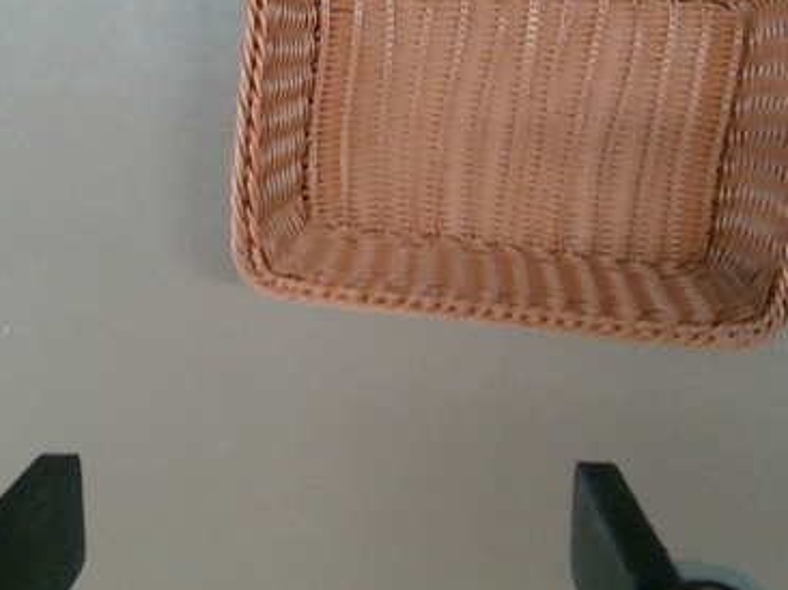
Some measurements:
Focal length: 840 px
How far left or right should I steer the arm to line up with the brown basket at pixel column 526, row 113 (metres)? Use a full sentence.
=> Laterally, the brown basket lies away from the gripper tips by 0.105m to the right.
How far forward of the tool tip is the brown basket, along the tool axis (metres)? Use a full sentence.
=> The axial distance from the jaws to the brown basket is 0.392m.
In the camera's picture, would you move the gripper up or down to point at the brown basket? Use a full sentence.
=> From the wrist cam's viewpoint, getting the tool on the brown basket means going up.
